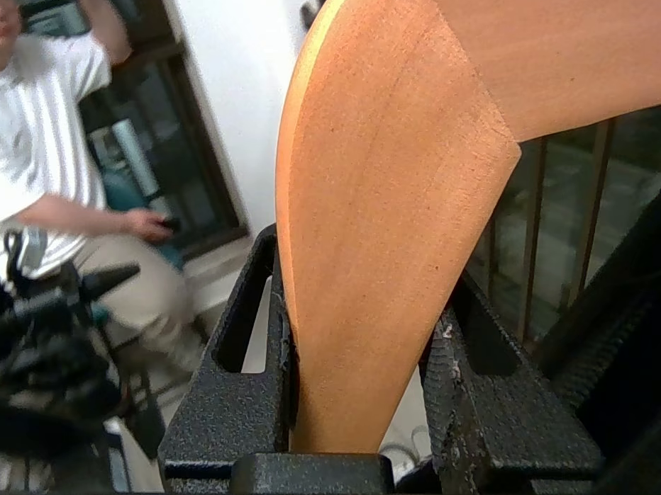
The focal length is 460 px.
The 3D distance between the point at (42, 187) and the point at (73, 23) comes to 0.5 m.
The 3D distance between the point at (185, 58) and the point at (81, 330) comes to 1.2 m.
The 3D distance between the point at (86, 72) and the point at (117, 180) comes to 0.3 m.
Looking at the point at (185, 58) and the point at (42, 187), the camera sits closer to the point at (42, 187).
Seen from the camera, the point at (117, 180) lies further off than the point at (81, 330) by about 0.8 m.
